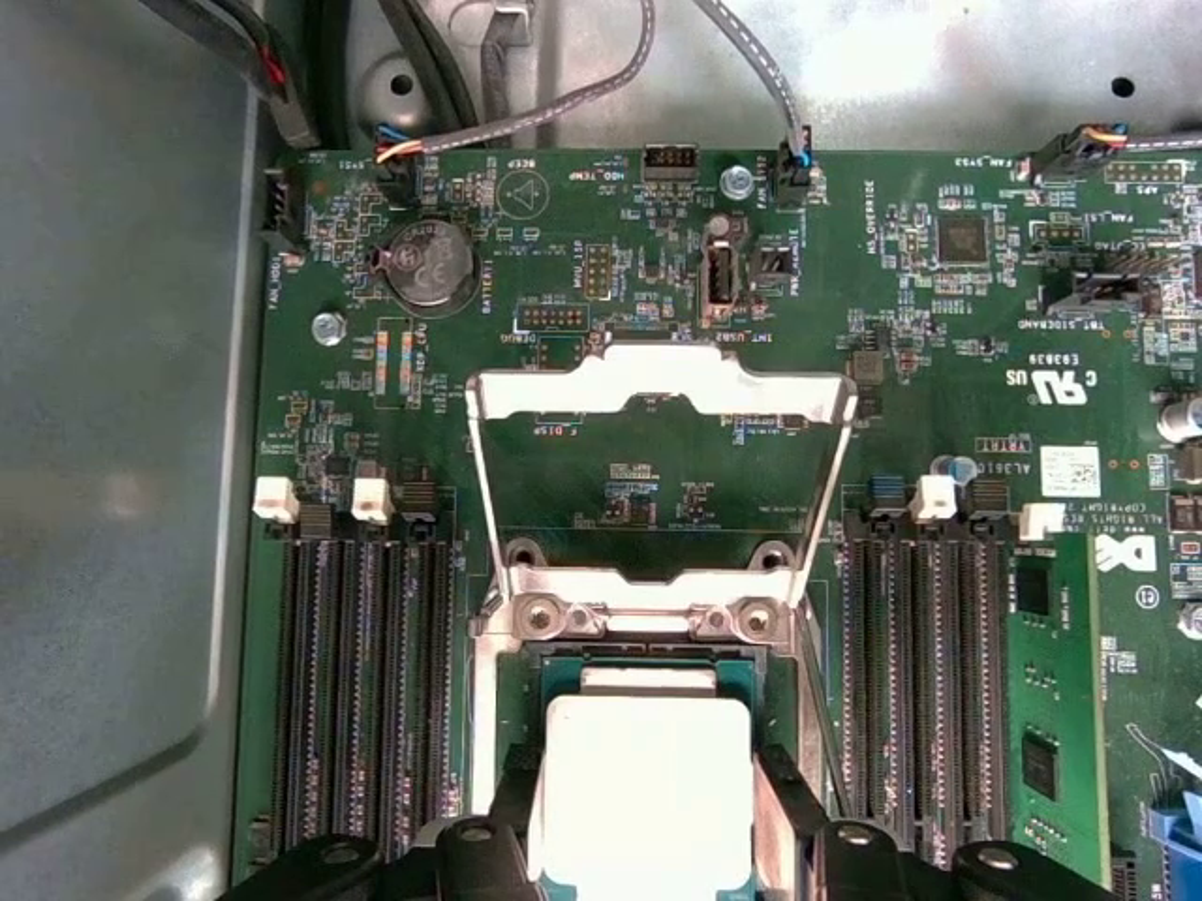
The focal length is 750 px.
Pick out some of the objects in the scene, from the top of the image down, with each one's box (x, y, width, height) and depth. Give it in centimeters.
black cable: [404, 0, 75, 128]; 19.1 cm
black cable: [379, 0, 79, 133]; 19.1 cm
black cable: [139, 0, 180, 148]; 13.8 cm
black cable: [304, 0, 47, 150]; 19.2 cm
grey braided cable: [421, 0, 234, 154]; 15.4 cm
black cable: [481, 11, 37, 137]; 19.5 cm
green motherboard: [233, 148, 969, 751]; 15.6 cm
black RAM slot: [334, 541, 53, 298]; 16.4 cm
black RAM slot: [285, 541, 57, 306]; 16.5 cm
black RAM slot: [841, 541, 30, 277]; 16.2 cm
black RAM slot: [423, 541, 33, 277]; 16.3 cm
black RAM slot: [963, 541, 46, 300]; 15.6 cm
black RAM slot: [270, 542, 29, 314]; 16.2 cm
black RAM slot: [935, 542, 30, 325]; 15.9 cm
black RAM slot: [378, 544, 35, 318]; 16.0 cm

